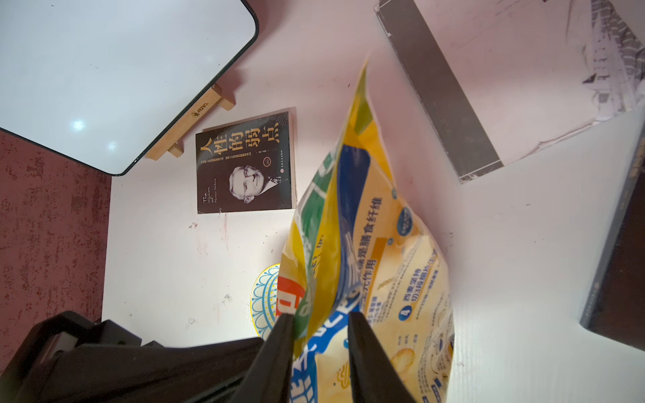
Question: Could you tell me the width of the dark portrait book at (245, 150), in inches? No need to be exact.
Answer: 6

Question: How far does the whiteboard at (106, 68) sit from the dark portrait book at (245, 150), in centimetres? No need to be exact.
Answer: 22

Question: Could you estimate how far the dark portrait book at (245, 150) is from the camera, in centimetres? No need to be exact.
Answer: 39

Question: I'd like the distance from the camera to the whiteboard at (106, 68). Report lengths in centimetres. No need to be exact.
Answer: 33

